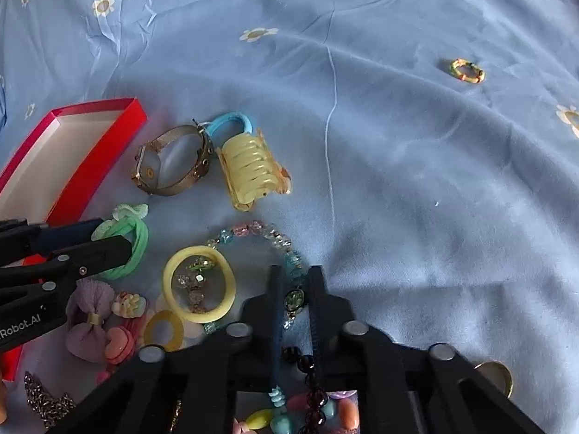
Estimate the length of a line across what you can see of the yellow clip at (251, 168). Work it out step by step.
Actual size ≈ 2.6 cm
Edge pixels: (226, 179), (274, 159)
Size in the image = √((274 − 226)² + (179 − 159)²) = 52 px
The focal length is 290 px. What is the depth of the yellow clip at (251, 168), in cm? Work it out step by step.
Depth = focal length × actual size ÷ size in the image = 290 × 2.6 ÷ 52 = 14.5 cm
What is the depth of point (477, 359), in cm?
8.2
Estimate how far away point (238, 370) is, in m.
0.07
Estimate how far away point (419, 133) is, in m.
0.15
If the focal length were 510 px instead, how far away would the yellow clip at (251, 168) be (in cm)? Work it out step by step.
Depth = focal length × actual size ÷ size in the image = 510 × 2.6 ÷ 52 = 25.5 cm
